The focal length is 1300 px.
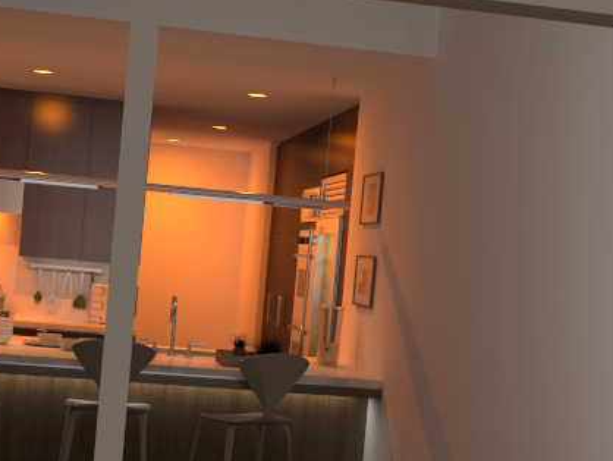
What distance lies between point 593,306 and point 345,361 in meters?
3.93

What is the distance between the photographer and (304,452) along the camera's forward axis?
7.26 metres

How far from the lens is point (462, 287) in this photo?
570cm

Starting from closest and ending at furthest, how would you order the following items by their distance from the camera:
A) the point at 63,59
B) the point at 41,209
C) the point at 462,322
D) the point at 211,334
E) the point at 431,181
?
the point at 462,322
the point at 431,181
the point at 63,59
the point at 41,209
the point at 211,334

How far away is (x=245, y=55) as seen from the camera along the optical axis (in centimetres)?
699

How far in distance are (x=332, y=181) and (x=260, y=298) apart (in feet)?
10.2

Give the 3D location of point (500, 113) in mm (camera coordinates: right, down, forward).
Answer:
(805, -482, 5392)

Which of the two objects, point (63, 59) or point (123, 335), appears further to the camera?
point (63, 59)

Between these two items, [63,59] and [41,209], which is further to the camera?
[41,209]

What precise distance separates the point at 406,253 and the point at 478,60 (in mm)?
1325

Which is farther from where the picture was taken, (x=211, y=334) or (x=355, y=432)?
(x=211, y=334)

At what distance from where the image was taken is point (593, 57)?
4430 mm

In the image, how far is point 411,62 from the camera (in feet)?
22.1

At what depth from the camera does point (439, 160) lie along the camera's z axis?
6286 millimetres

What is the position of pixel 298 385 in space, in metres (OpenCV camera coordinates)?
(-0.04, 0.83, 6.95)

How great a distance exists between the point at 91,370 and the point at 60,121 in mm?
3495

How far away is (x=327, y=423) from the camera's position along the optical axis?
7.28 m

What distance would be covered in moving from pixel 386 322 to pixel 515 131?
2.12 metres

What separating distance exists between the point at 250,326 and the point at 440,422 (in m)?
6.78

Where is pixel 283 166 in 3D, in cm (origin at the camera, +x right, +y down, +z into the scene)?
(-20, -57, 1166)

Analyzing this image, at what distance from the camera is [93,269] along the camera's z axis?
9.98m

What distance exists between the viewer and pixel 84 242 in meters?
9.71

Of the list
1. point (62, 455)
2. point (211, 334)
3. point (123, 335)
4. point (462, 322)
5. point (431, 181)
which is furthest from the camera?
point (211, 334)
